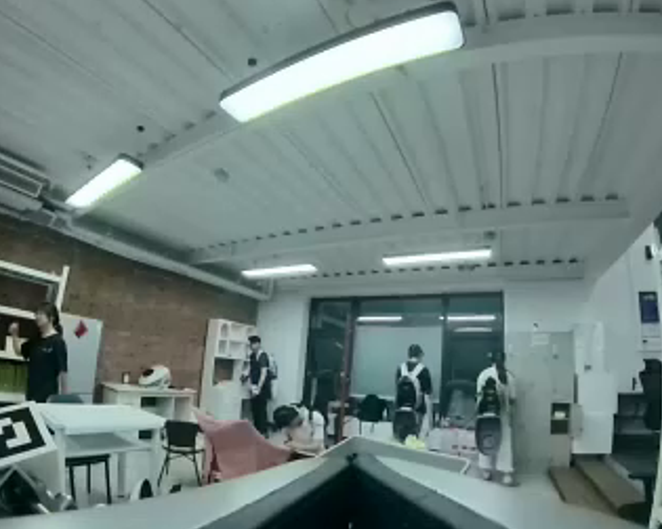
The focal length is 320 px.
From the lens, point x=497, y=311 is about 4.38 metres away.
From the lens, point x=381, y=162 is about 2.55 metres away.
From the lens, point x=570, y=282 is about 3.84 metres away.
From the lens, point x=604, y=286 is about 3.56 metres away.
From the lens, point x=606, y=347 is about 3.28 metres away.
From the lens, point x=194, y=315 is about 4.94 metres away.
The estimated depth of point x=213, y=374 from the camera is 4.92 metres.
